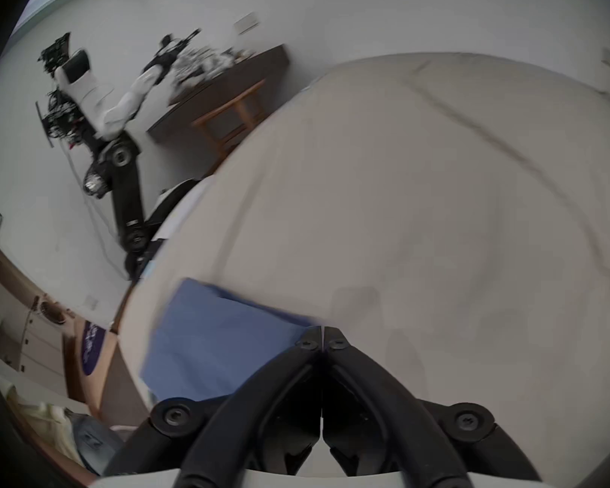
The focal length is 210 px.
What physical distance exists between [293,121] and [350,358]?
0.611 meters

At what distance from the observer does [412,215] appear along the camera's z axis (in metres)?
0.226

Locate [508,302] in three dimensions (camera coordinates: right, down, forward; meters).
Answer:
(0.183, 0.057, 0.131)

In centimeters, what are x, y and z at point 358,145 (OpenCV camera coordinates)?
(9.3, -17.6, 34.9)

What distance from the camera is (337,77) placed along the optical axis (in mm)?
718

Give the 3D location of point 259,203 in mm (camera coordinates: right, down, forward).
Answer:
(-78, -68, 353)

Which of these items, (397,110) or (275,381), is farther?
(397,110)

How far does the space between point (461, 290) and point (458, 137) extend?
277 millimetres

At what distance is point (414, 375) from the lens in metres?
0.139

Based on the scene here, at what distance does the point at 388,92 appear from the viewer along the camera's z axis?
1.509 ft

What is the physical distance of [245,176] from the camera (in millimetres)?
431

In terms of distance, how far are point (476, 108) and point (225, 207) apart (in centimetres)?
57.7

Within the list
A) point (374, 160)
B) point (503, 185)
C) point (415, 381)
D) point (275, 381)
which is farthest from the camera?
point (374, 160)

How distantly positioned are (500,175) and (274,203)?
347 millimetres

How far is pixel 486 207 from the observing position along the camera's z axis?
18.8 centimetres

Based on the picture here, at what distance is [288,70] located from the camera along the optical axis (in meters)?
1.044

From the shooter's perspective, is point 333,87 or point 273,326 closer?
point 273,326

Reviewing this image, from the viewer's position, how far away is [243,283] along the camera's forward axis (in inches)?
10.47

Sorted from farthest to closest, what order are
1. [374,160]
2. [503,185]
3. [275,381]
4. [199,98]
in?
[199,98]
[374,160]
[503,185]
[275,381]

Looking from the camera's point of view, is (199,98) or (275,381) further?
(199,98)

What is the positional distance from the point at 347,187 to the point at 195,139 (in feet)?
5.494

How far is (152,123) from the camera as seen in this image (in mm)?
1155

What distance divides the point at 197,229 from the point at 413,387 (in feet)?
1.357
